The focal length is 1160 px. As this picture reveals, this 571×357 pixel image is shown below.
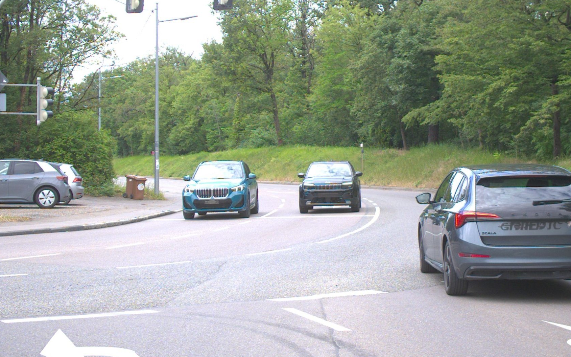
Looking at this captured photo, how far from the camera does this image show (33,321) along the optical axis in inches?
419

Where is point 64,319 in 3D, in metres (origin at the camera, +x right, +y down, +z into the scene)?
(-2.06, 1.30, 10.75)

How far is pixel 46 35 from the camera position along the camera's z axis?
150 ft

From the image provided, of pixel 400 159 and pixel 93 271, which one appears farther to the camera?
pixel 400 159

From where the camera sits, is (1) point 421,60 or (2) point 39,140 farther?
(1) point 421,60

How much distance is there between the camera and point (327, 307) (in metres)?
11.7

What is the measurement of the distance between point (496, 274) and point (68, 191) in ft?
85.6

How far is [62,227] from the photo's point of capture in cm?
2642

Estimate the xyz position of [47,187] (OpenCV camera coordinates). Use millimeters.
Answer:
(-7416, 283, 36043)

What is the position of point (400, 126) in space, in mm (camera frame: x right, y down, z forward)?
(7725, -3451, 77922)

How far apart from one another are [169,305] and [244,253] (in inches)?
290

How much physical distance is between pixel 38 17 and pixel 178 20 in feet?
20.8

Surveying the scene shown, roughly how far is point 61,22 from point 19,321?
39.0 m

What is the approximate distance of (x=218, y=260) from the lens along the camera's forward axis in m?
17.8

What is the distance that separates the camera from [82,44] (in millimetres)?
48759

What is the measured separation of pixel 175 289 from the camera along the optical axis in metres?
13.5

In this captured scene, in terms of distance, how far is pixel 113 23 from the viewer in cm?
5031

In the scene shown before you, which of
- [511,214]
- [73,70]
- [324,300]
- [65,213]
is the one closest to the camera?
[511,214]

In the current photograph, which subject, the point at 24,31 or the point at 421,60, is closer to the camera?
the point at 24,31

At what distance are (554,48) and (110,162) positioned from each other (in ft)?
59.8

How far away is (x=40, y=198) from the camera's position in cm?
3594

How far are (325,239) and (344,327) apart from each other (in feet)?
40.7

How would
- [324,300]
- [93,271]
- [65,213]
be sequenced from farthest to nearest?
[65,213] → [93,271] → [324,300]
